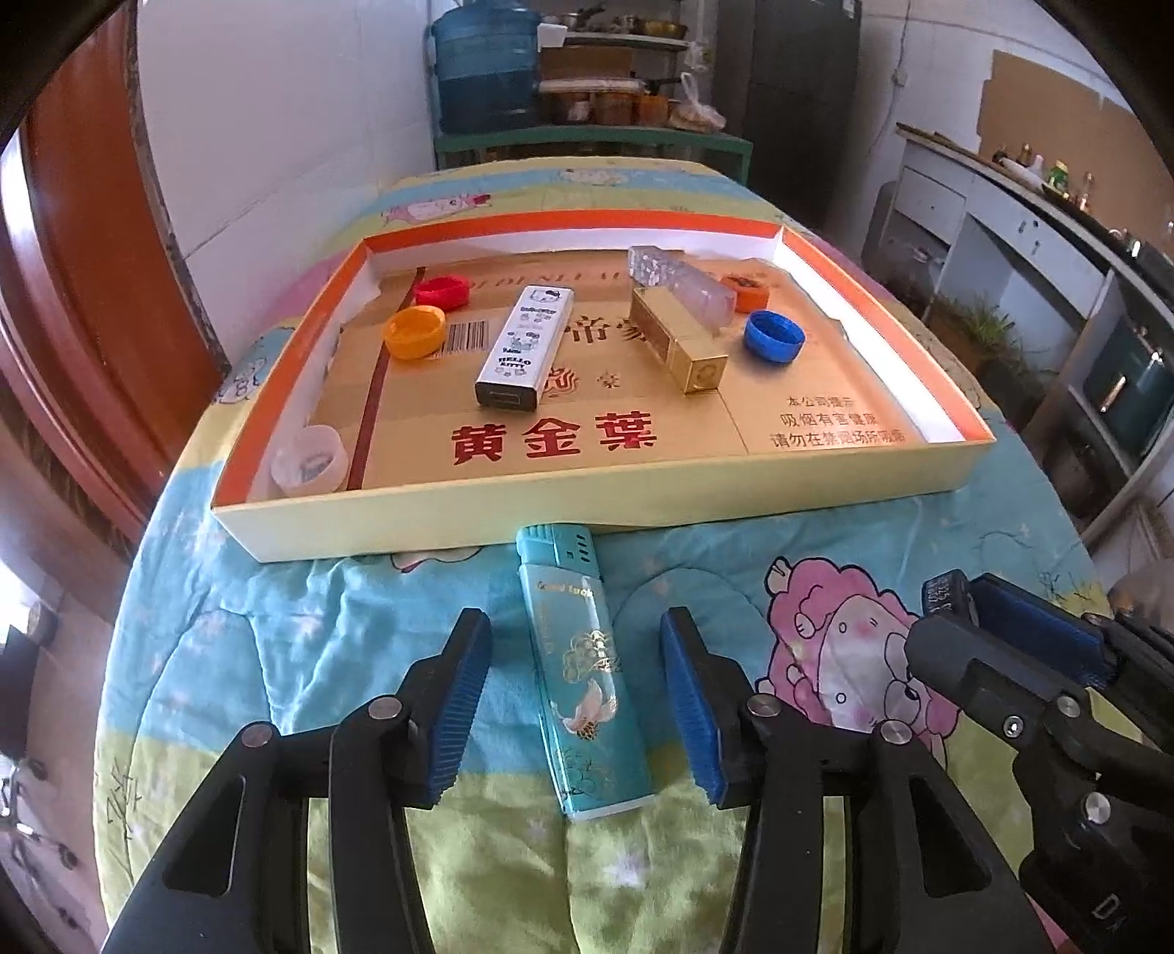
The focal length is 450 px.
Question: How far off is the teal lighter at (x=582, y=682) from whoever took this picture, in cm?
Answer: roughly 10.6 cm

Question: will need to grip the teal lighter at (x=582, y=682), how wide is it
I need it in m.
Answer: roughly 0.021 m

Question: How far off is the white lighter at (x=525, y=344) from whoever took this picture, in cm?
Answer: roughly 18.0 cm

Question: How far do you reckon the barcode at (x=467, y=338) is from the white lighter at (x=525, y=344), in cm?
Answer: roughly 3.9 cm

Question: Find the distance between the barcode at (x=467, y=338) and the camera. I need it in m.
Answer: roughly 0.201 m

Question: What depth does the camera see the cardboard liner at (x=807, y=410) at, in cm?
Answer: roughly 18.1 cm

